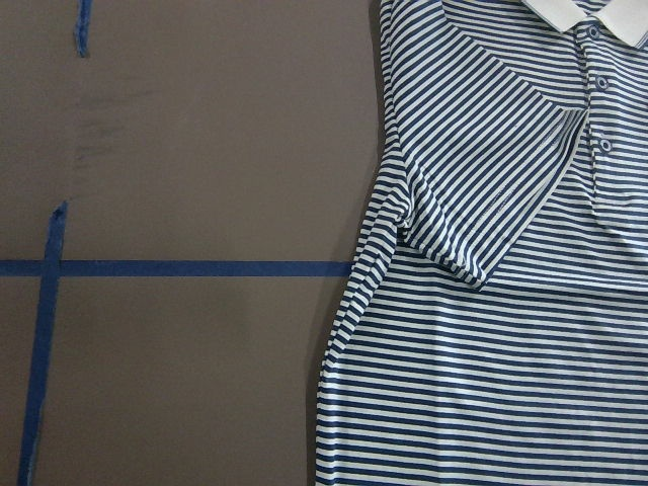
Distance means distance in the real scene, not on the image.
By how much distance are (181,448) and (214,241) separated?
123 millimetres

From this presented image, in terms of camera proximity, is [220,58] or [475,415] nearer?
[475,415]

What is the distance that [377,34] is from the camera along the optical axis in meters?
0.357

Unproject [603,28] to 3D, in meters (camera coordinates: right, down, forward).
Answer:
(0.231, -0.179, 0.387)

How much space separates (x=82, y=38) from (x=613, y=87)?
394 mm

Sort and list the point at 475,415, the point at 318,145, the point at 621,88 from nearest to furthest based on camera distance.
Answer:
the point at 475,415, the point at 318,145, the point at 621,88

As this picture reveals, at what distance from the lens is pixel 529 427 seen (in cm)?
29.7

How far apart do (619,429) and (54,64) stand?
1.459 ft

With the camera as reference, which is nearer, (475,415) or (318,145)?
(475,415)

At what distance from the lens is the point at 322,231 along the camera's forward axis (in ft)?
1.030

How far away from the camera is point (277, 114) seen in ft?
1.078

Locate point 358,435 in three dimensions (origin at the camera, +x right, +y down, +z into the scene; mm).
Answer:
(21, 114, 282)

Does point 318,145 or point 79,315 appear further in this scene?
point 318,145

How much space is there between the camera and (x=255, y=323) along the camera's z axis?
11.52 inches

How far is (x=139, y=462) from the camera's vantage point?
0.265 m

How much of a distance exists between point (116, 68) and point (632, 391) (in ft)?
1.343

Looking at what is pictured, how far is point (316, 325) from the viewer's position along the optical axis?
29.8cm

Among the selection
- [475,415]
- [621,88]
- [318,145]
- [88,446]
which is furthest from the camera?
[621,88]

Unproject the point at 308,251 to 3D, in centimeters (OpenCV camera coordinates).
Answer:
(-1.1, 0.4, 30.9)

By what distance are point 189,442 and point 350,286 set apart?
132 mm

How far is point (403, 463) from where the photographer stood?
28.2cm

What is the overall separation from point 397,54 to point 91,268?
25.4 cm

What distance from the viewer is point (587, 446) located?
30.0 cm
